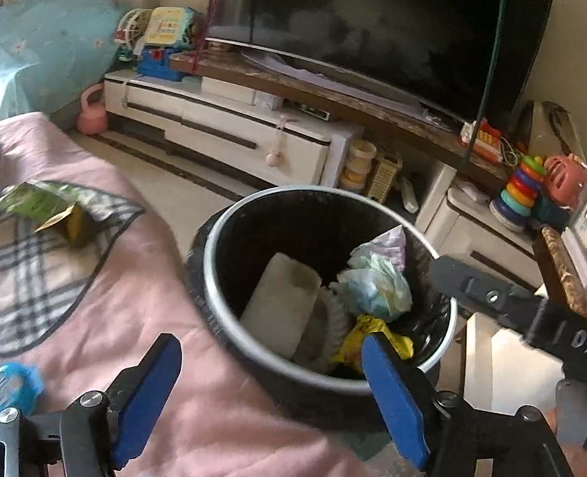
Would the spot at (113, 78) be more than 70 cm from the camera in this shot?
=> Yes
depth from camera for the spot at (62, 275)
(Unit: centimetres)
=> 19.3 cm
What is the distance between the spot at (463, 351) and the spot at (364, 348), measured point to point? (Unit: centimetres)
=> 87.4 cm
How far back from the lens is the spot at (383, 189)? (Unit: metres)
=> 1.042 m
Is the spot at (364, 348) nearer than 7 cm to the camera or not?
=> No
